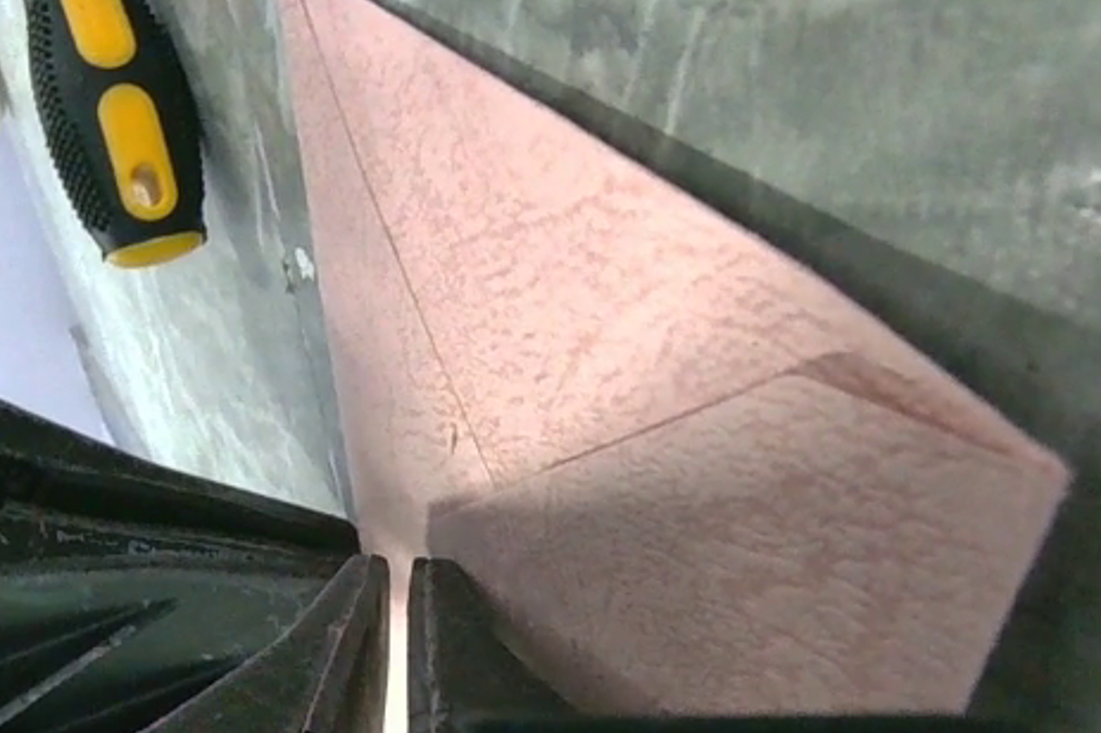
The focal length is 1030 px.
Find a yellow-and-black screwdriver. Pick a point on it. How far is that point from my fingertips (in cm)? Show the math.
Where the fingertips would meet: pixel (404, 577), depth: about 14.9 cm
Yellow-and-black screwdriver: pixel (112, 96), depth: about 17.3 cm
Ahead = object depth - fingertip depth = 17.3 - 14.9 = 2.4 cm
Right of the fingertips: about -5.0 cm
Down from the fingertips: about -7.8 cm
Straight-line distance = sqrt(ahead^2 + right^2 + down^2) = sqrt(2.4^2 + (-5.0)^2 + (-7.8)^2) = 9.6 cm
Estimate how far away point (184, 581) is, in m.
0.168
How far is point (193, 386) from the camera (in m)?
0.318
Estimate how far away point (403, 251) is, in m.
0.119
